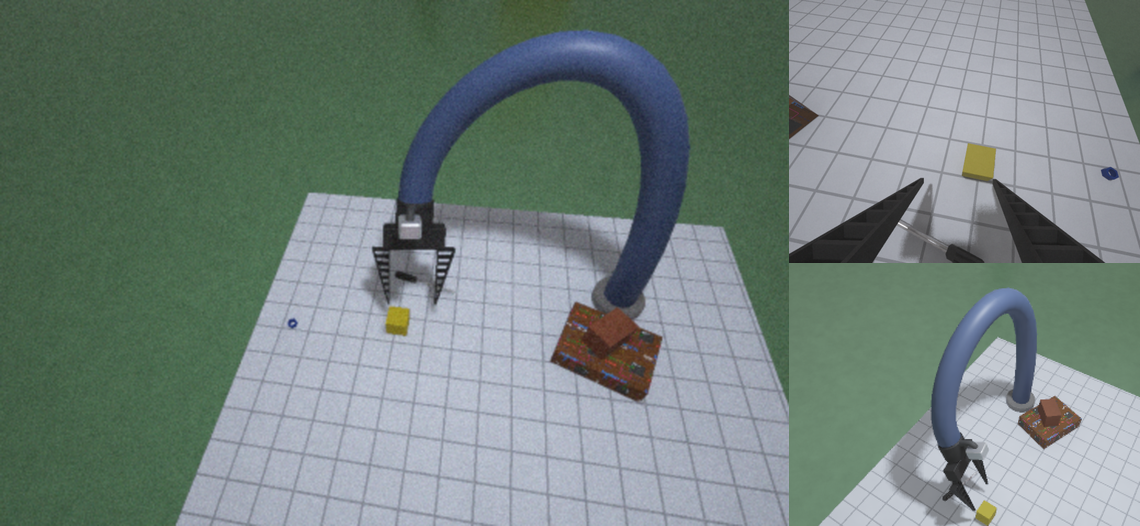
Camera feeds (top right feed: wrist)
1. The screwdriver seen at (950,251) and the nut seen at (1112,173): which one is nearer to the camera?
Going with the screwdriver.
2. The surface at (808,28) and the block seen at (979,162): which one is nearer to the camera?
Going with the block seen at (979,162).
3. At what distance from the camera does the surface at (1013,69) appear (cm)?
Its depth is about 29.4 cm.
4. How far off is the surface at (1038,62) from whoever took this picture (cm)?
It's about 30.7 cm away.
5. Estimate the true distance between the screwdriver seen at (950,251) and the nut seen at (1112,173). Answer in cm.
Just about 25.1 cm.
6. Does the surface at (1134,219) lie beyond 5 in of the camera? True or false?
true
